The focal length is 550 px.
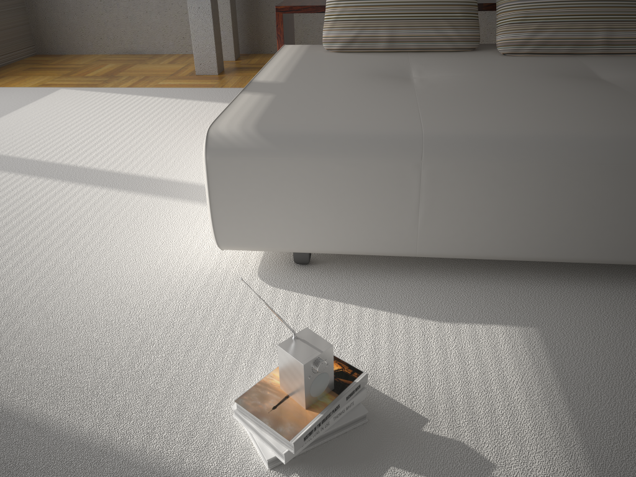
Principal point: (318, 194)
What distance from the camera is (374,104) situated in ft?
6.31

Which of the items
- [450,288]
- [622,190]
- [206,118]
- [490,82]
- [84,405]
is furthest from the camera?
[206,118]

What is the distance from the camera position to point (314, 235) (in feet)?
5.89

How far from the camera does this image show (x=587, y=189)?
1626 millimetres

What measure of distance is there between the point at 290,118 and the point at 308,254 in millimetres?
476

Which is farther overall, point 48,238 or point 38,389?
point 48,238

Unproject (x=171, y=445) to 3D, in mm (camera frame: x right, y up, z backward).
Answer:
(-340, -580, -1271)

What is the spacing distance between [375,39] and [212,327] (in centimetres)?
170

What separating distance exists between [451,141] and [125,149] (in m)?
2.07

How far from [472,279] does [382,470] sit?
814 mm

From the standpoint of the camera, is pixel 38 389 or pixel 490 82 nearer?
pixel 38 389

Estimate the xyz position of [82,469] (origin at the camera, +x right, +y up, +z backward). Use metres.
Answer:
(-0.52, -0.61, -1.22)

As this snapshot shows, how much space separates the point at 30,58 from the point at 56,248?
4378 millimetres

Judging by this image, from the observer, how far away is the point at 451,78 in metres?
2.26

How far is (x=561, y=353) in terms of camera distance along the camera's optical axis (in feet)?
4.96

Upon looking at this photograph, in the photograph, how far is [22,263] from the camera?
2011 millimetres

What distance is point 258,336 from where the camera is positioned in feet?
5.27

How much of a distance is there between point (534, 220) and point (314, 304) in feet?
2.39

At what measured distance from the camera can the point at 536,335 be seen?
5.20 ft

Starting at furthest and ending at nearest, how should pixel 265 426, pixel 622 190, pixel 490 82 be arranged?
pixel 490 82
pixel 622 190
pixel 265 426

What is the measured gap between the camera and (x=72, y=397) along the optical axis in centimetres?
141

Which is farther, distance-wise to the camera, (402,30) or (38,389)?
(402,30)

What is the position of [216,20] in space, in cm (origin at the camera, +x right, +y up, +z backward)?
(-86, 147, -464)
